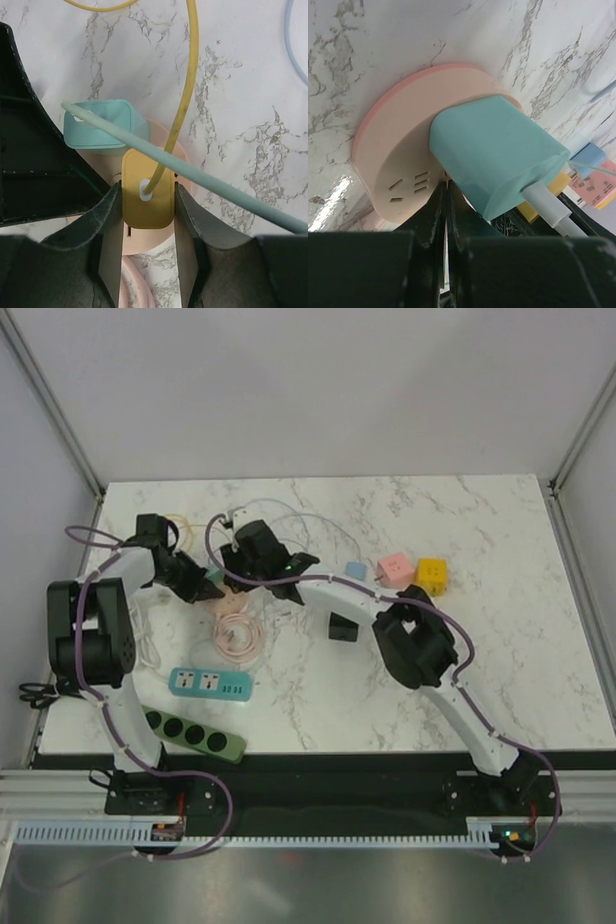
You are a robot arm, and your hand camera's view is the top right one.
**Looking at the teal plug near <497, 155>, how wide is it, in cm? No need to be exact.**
4

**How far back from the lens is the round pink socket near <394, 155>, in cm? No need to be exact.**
11

